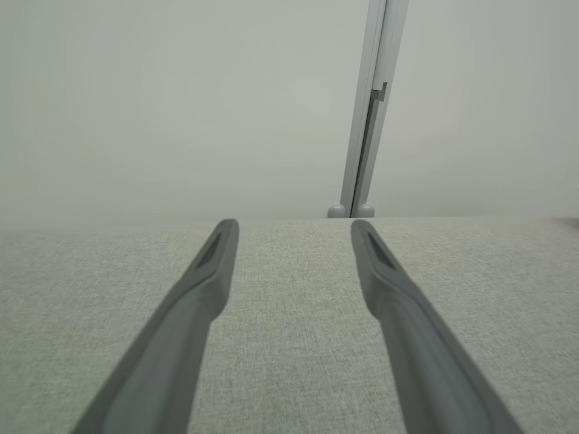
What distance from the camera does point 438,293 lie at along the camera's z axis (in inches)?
9.25

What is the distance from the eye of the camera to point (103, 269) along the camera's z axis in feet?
0.851

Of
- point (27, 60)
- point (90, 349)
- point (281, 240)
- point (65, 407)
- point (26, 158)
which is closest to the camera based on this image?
point (65, 407)

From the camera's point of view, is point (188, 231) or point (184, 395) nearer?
point (184, 395)

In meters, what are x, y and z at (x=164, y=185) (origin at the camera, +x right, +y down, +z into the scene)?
(-0.253, -0.066, 0.608)

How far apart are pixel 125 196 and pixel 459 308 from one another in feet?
2.023

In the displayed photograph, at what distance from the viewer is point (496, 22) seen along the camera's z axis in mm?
515

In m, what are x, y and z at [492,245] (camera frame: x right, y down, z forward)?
(0.219, 0.031, 0.307)

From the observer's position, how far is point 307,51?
1.683ft

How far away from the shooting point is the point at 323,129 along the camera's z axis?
0.584m

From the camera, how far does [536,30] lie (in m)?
0.527

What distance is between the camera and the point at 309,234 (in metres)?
0.319

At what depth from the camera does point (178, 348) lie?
0.064 metres

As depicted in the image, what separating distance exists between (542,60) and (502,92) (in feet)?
0.321

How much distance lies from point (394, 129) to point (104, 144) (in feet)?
1.875

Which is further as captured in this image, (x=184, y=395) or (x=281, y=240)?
(x=281, y=240)

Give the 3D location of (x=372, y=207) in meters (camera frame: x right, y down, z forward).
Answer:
(0.194, -0.023, 0.683)

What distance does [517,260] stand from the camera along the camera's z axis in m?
0.282

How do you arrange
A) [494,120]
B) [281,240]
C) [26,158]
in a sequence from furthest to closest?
1. [494,120]
2. [26,158]
3. [281,240]

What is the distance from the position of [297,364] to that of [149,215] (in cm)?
55.5

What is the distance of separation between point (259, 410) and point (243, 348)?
0.040 meters

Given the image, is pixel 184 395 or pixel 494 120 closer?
pixel 184 395

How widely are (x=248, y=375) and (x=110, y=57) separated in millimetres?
552
